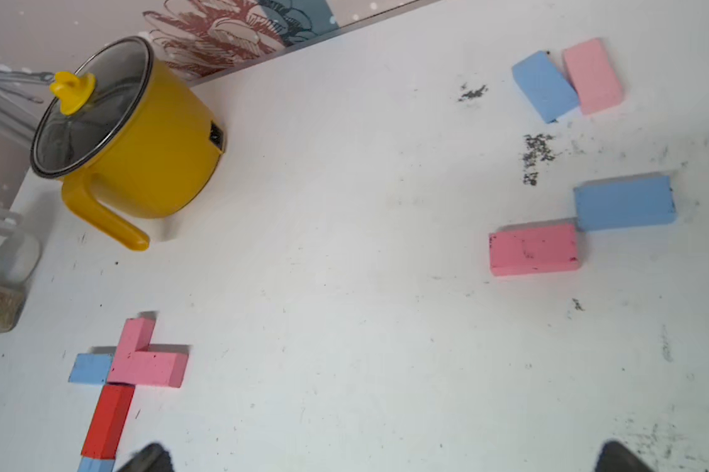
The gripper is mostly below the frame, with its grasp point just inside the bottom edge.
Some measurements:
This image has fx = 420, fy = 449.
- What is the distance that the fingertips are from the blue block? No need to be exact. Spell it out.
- twenty-seven centimetres
